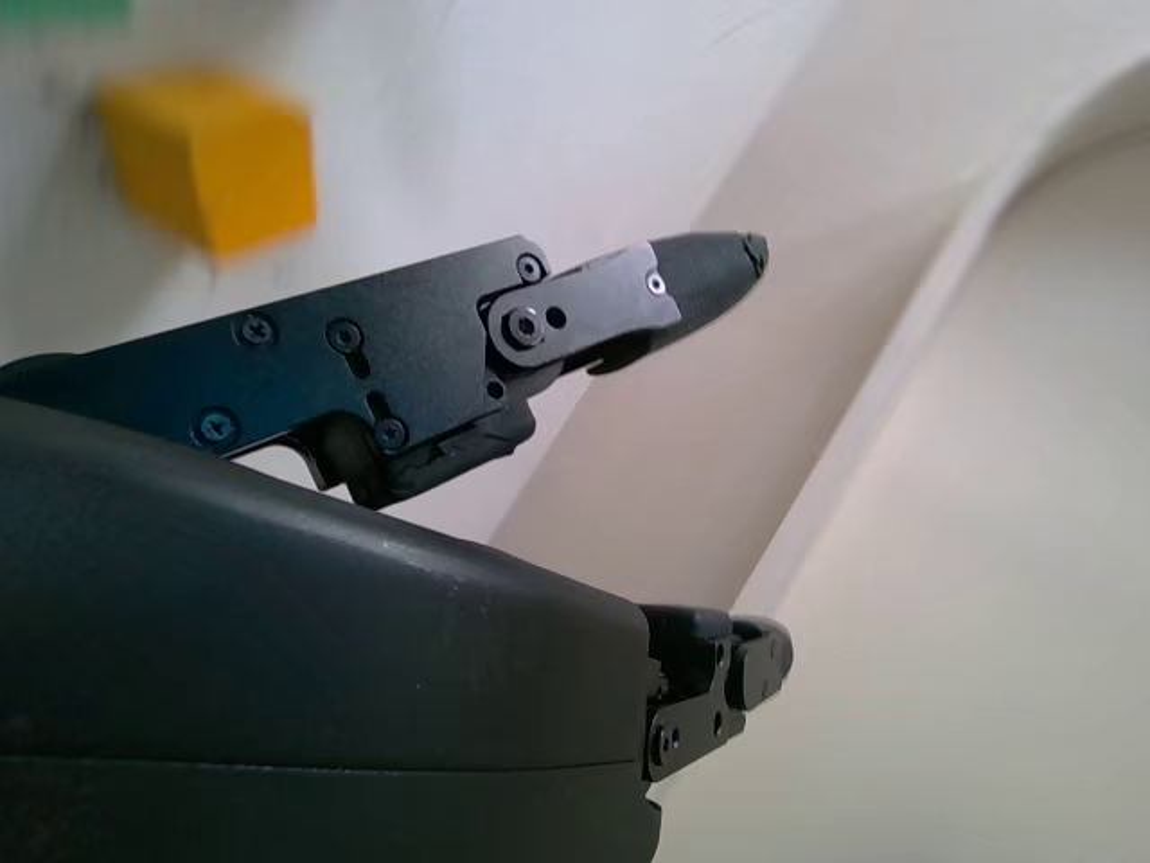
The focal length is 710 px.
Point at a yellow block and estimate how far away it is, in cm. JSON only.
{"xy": [212, 159], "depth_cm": 22.4}
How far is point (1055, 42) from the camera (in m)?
0.75
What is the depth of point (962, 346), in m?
0.77
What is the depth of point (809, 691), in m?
0.70
